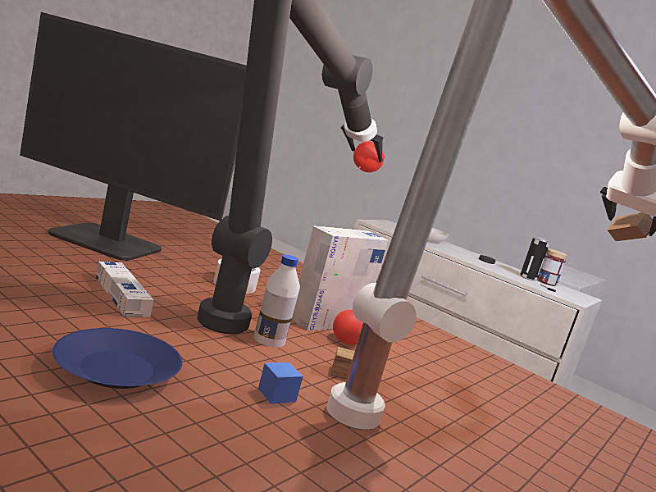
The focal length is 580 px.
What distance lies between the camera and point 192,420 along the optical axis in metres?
0.767

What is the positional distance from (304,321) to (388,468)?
1.488 ft

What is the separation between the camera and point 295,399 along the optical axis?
884 mm

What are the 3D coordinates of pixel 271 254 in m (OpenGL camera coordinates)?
(-0.165, -0.025, -1.689)

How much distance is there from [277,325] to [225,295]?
0.111 m

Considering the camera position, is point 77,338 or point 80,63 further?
point 80,63

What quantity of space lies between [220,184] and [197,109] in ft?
0.566

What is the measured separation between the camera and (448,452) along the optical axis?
86.1cm

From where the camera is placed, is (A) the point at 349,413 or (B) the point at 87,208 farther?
(B) the point at 87,208

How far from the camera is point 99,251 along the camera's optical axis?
1.307 metres

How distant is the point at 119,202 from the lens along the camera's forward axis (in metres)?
1.380

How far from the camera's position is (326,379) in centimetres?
99.1

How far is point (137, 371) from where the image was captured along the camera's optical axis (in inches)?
33.22

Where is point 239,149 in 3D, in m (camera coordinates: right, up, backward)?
(-0.151, 0.163, -0.990)

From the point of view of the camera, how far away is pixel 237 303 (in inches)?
42.32

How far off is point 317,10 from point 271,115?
7.93 inches

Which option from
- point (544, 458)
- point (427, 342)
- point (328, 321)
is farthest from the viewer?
point (427, 342)
